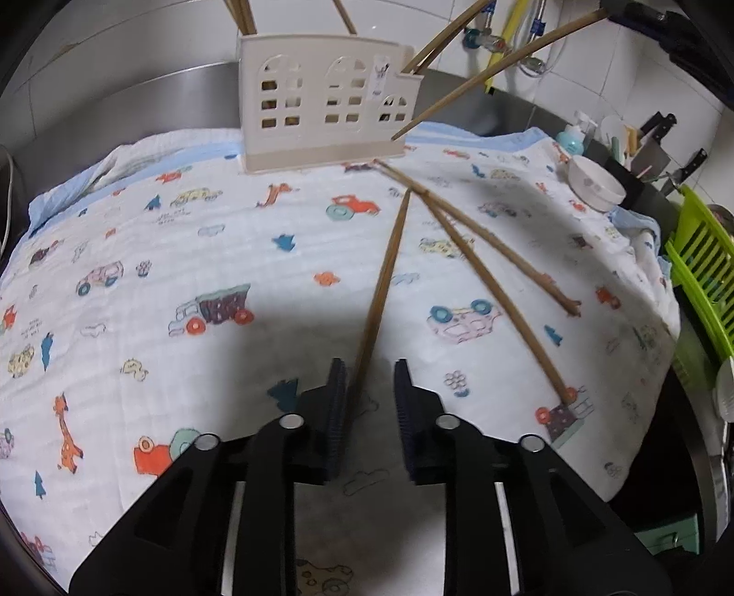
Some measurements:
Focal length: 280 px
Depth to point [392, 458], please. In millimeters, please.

113 mm.

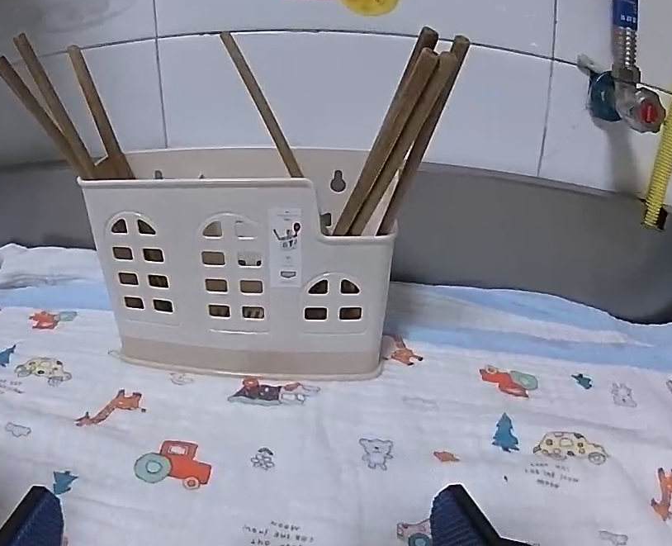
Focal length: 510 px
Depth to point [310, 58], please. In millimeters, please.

392 mm.

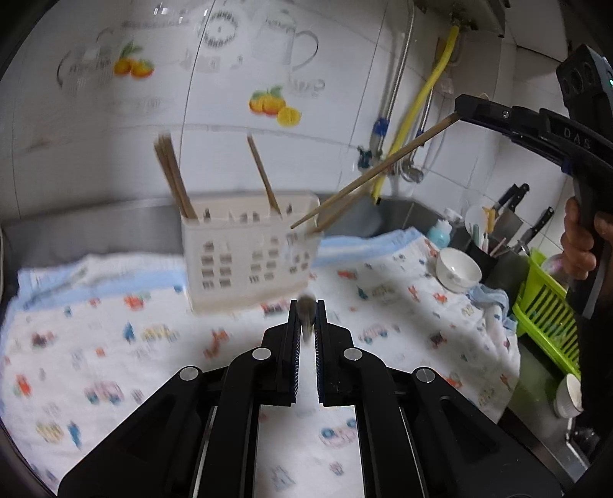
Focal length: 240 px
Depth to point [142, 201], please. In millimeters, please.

285 mm.

